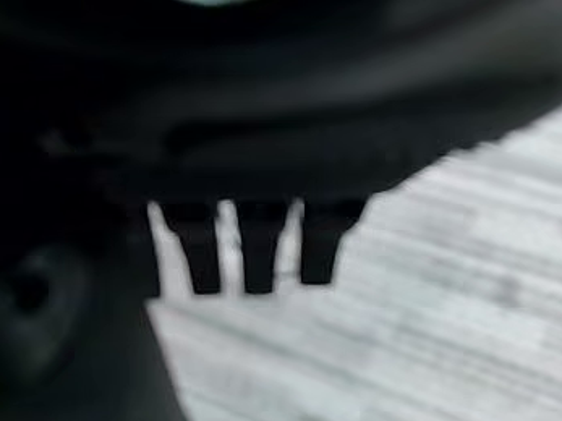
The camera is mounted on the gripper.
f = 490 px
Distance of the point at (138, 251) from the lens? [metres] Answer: 0.088 m
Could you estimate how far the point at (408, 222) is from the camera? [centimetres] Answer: 57.5 cm
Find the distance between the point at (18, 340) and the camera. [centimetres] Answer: 6.7 cm
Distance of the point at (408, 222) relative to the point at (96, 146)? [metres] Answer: 0.539 m
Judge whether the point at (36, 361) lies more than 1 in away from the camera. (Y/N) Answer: Y
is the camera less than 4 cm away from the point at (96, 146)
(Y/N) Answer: N
